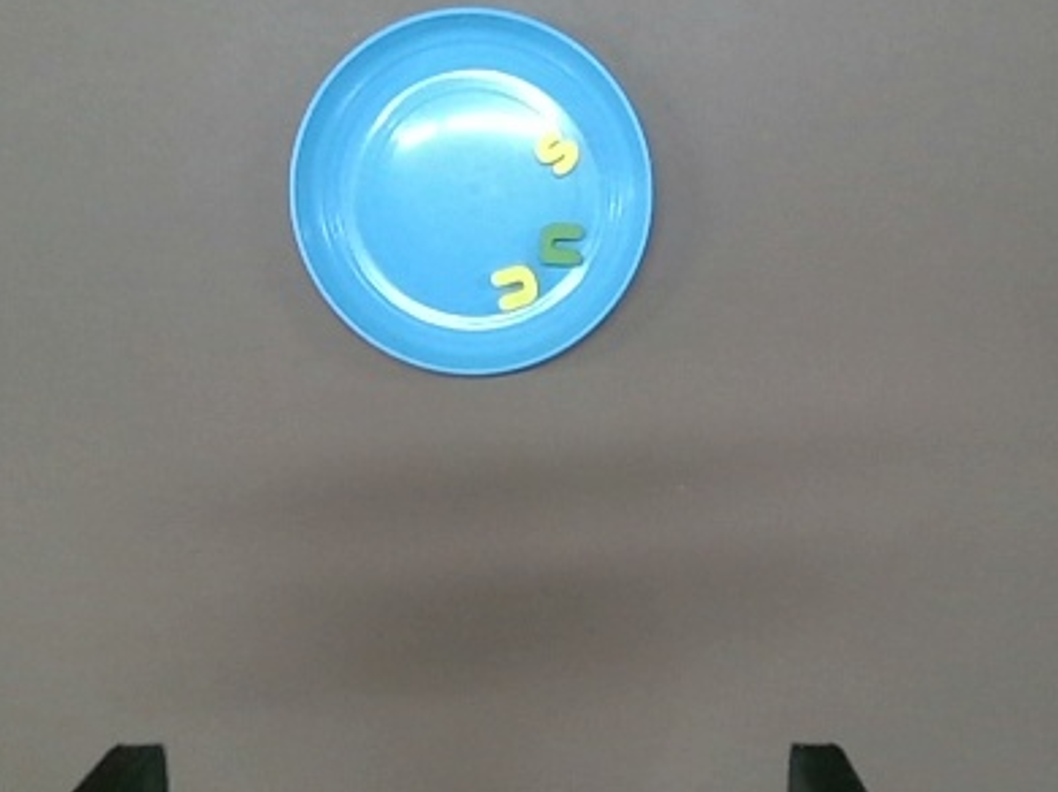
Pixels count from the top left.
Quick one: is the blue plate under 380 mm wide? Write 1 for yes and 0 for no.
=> 1
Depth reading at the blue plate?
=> Approximately 586 mm
